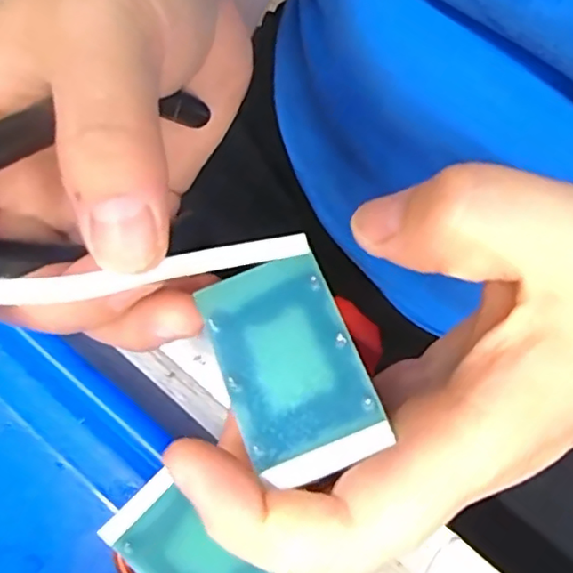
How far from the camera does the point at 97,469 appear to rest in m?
0.21

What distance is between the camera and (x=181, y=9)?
5.23 inches

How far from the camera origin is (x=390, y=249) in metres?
0.12

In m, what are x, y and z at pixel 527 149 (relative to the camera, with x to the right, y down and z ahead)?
(0.095, -0.054, 0.236)

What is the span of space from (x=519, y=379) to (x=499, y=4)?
0.13 m

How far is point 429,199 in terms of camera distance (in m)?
0.12

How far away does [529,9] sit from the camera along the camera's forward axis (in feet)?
0.58

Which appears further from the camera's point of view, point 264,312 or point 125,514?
point 125,514

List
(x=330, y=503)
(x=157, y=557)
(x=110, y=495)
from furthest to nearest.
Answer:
(x=110, y=495) → (x=157, y=557) → (x=330, y=503)

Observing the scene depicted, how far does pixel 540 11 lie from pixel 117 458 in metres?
0.20

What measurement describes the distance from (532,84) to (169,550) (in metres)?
0.21

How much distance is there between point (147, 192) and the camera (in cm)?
12.1

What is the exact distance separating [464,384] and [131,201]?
3.02 inches

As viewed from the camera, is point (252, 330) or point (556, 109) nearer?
point (252, 330)

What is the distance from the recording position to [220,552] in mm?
165

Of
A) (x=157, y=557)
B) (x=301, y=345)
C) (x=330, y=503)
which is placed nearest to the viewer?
(x=330, y=503)

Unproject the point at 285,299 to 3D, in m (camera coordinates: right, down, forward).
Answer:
(0.000, 0.003, 0.139)

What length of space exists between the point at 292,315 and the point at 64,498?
133 millimetres

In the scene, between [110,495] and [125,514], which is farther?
[110,495]

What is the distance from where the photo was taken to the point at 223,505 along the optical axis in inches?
4.44

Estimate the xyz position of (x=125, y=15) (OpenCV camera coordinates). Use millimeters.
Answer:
(-33, -56, 123)

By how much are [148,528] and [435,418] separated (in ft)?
0.30

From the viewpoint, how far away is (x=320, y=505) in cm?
11.3
